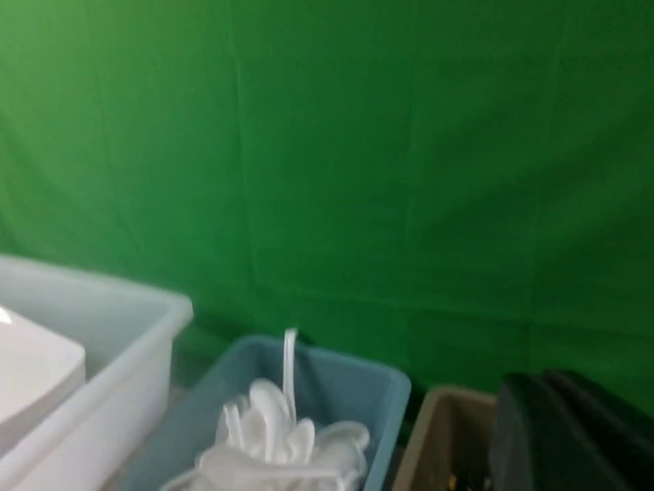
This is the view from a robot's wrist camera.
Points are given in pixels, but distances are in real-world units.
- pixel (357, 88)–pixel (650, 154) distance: 27 cm
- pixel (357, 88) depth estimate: 62 cm
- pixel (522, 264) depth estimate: 63 cm
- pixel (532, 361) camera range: 66 cm
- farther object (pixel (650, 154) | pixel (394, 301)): pixel (394, 301)
